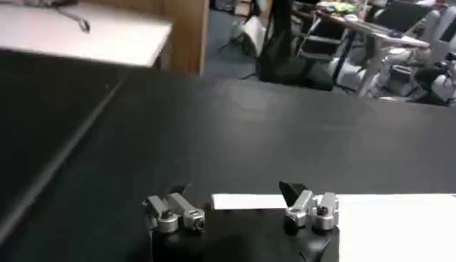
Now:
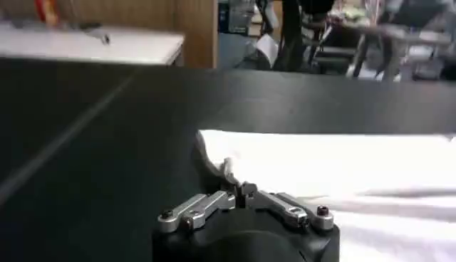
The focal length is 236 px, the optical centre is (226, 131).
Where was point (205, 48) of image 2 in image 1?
[192, 37]
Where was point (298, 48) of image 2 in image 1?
[287, 38]
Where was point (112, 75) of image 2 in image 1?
[96, 79]
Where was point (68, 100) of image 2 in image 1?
[48, 111]
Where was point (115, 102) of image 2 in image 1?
[101, 117]
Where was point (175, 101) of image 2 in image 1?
[165, 118]
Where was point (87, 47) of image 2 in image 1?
[64, 34]
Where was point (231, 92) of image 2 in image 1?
[222, 108]
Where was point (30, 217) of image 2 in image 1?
out of view
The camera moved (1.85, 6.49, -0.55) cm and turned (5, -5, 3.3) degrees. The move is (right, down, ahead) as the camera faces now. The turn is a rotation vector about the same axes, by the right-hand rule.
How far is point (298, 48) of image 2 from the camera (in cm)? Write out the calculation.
Same point in image 1: (287, 38)
Lens distortion: small
Without the rotation = (287, 38) rotated by (-5, 5, -3.3) degrees = (302, 55)
Shift in y = 55 − 48 = 7 px, too small to triangulate
Depth by eye ≈ 155.8 cm
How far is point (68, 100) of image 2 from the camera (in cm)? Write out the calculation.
Same point in image 1: (48, 111)
Lens distortion: small
Without the rotation = (48, 111) rotated by (-5, 5, -3.3) degrees = (78, 141)
Shift in y = 141 − 100 = 41 px
Pixels from centre = 141 − 131 = 10 px
Depth = (focal length × move down − pixels from centre × move ahead) ÷ shift = (236 × 6.49 − 10 × (-0.55)) ÷ 41 = (1531.64 − (-5.5)) ÷ 41 = 1537.14 ÷ 41 = 37.5 cm
